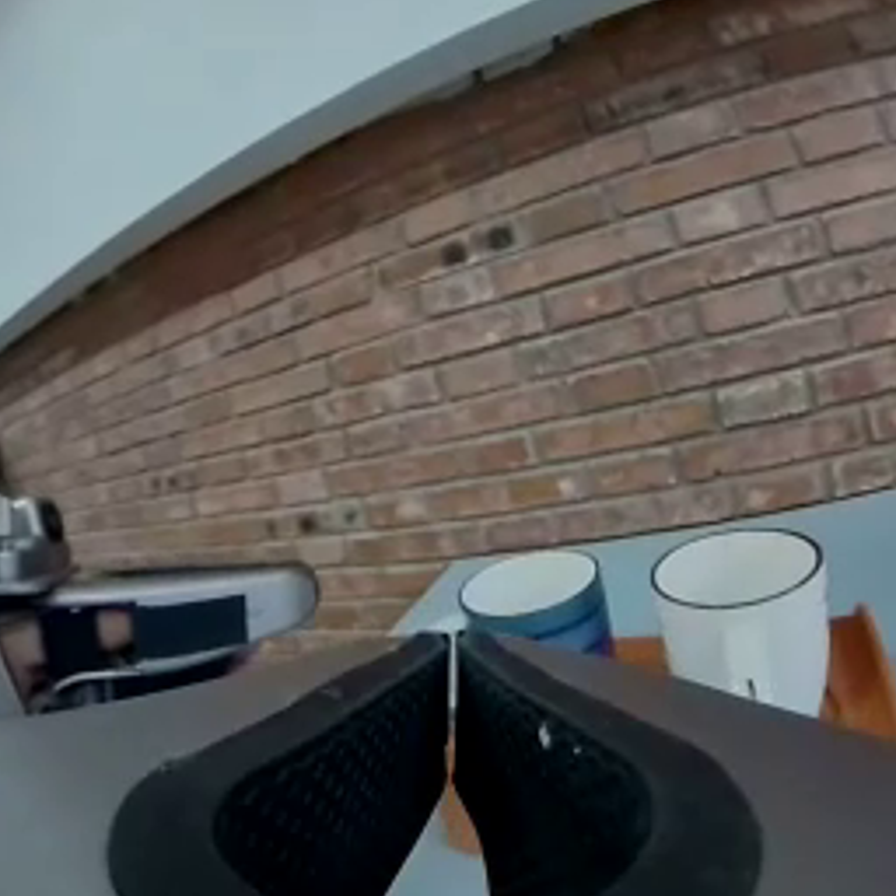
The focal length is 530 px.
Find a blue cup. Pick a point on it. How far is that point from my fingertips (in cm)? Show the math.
Where the fingertips would meet: at (413, 636), depth ≈ 10.7 cm
Blue cup: at (544, 603), depth ≈ 23.8 cm
Forward = object depth - fingertip depth = 23.8 - 10.7 = 13.1 cm
Right of the fingertips ≈ 5.3 cm
Down from the fingertips ≈ 4.9 cm
Distance = √(forward² + right² + down²) = √(13.1² + 5.3² + 4.9²) = 15.0 cm
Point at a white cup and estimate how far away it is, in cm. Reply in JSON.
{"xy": [736, 614], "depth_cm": 18.1}
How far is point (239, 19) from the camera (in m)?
0.676
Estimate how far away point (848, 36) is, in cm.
49.1
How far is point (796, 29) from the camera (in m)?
0.515
